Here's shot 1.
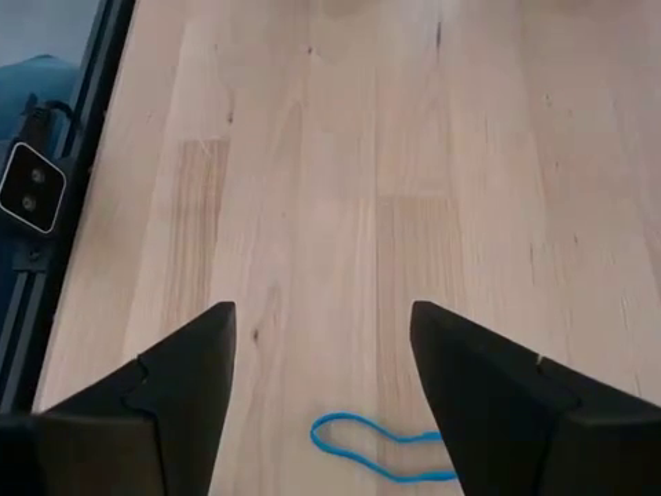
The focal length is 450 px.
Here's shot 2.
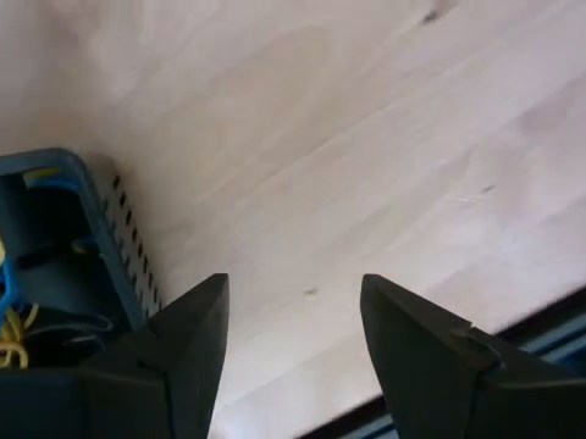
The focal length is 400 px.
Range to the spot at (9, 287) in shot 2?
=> ~12.9 cm
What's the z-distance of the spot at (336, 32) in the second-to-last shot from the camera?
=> ~31.7 cm
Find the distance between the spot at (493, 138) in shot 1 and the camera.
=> ~28.0 cm
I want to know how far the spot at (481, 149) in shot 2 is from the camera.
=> ~15.7 cm
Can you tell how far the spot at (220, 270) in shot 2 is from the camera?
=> ~16.8 cm
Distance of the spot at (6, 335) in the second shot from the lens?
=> ~13.9 cm
